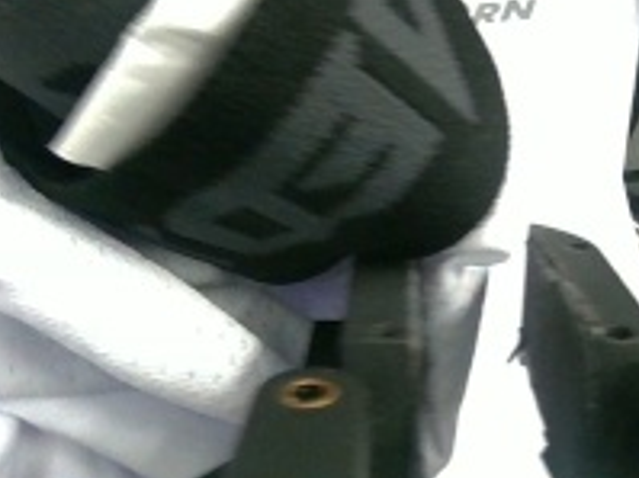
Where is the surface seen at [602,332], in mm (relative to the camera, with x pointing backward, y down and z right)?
(-74, 10, 31)

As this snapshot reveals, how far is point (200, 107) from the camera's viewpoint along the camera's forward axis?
9.0 centimetres

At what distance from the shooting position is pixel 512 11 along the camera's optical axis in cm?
19.3

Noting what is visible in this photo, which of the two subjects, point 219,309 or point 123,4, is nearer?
point 123,4

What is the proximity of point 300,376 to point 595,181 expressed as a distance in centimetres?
12.9

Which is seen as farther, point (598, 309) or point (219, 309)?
point (219, 309)

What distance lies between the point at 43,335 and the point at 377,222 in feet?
0.17

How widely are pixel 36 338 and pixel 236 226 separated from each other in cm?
3.2

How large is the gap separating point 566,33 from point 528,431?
130mm

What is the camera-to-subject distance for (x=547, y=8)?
0.20 m

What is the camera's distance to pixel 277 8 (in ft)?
0.28

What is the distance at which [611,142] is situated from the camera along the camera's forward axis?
18.6 centimetres

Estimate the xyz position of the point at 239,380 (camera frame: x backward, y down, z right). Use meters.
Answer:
(-0.091, 0.018, -0.010)

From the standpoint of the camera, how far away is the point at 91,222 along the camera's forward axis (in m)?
0.11

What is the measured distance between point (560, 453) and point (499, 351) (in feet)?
0.14

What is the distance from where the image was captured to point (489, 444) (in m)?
0.12

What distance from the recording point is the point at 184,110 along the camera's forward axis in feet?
0.29

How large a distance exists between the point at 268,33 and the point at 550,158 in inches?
4.20

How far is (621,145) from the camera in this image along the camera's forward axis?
187mm

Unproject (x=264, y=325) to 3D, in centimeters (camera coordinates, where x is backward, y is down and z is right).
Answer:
(-10.1, 1.2, -0.7)
